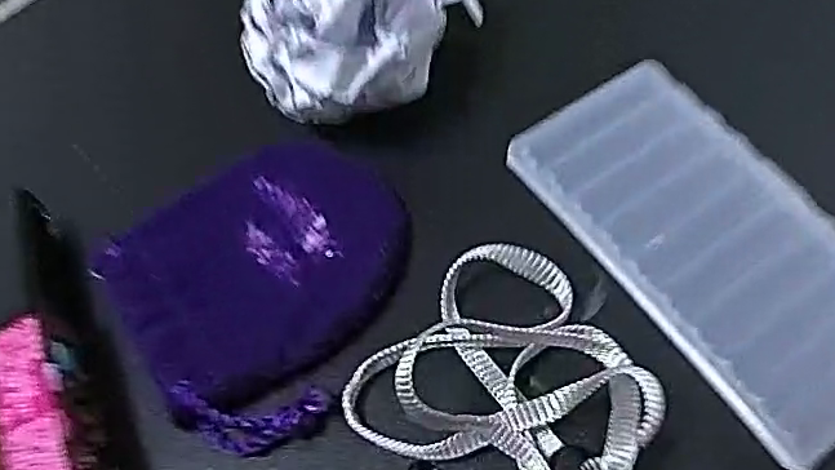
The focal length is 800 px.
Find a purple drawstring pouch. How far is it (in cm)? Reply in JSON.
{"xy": [266, 266], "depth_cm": 19.6}
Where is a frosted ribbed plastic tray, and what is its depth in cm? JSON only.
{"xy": [790, 318], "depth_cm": 16.6}
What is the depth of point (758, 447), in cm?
16.2
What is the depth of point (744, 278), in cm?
17.2
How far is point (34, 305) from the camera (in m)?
0.183
